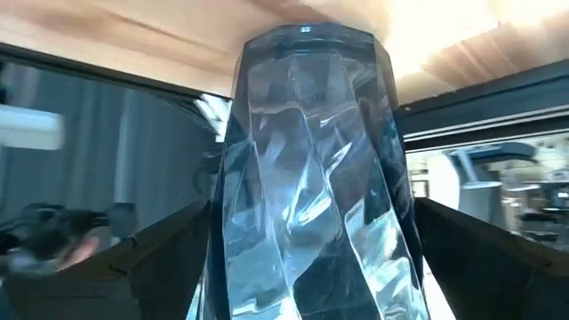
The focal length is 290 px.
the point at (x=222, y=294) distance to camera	8.2 centimetres
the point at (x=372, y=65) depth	9.8 centimetres
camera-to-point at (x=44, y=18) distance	9.9 centimetres
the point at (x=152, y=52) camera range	11.9 centimetres
